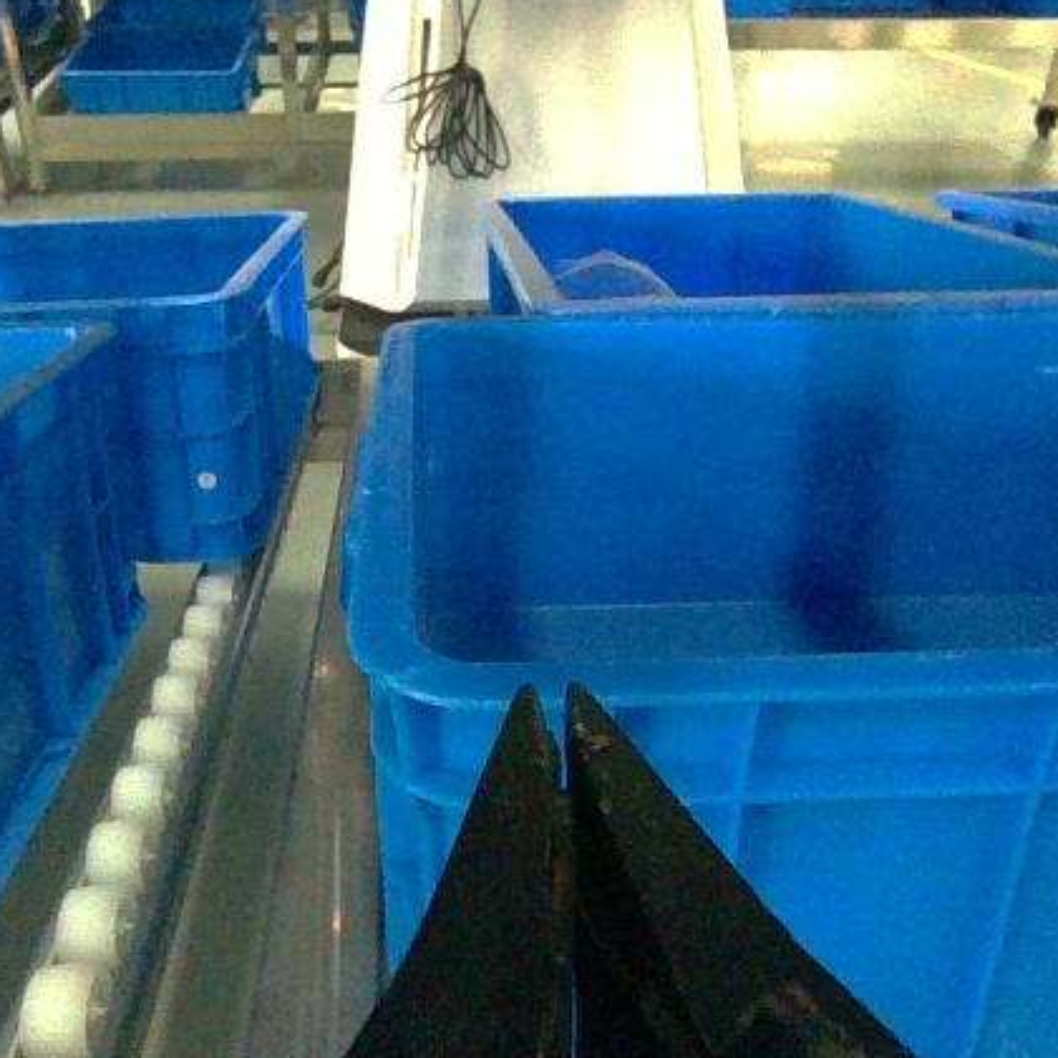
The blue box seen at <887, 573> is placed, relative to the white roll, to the right in this shot.
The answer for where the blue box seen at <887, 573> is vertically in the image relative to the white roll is up.
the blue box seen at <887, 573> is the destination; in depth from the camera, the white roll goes farther
